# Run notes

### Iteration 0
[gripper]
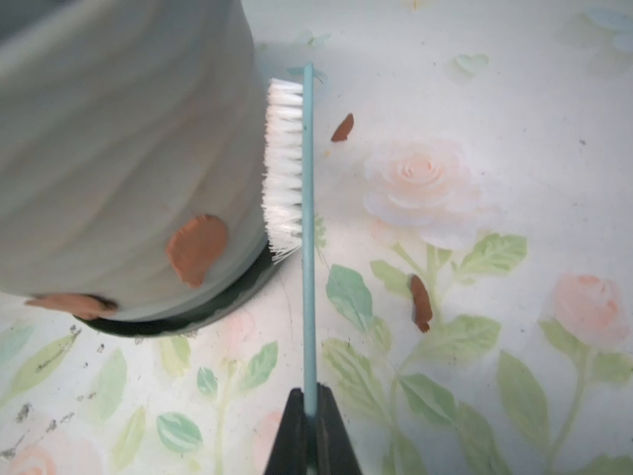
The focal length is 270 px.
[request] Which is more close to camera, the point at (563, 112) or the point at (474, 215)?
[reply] the point at (474, 215)
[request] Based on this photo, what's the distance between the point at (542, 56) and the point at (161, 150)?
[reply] ~16 in
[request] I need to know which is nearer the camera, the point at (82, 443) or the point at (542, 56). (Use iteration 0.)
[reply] the point at (82, 443)
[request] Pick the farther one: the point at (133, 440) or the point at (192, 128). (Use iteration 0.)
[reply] the point at (133, 440)

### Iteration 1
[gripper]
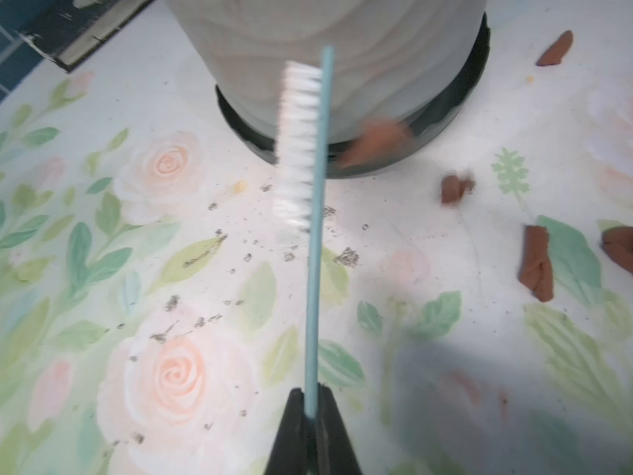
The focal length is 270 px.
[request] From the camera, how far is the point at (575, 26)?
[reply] ~9 in
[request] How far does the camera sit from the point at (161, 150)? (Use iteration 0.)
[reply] ~4 in
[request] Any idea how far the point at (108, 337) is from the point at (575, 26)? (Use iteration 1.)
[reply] ~17 in
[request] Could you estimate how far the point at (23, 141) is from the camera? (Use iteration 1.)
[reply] ~12 in
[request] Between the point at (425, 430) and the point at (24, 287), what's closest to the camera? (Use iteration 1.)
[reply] the point at (425, 430)
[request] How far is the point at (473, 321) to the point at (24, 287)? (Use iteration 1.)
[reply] ~14 in
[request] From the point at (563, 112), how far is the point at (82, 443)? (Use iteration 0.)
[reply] ~19 in
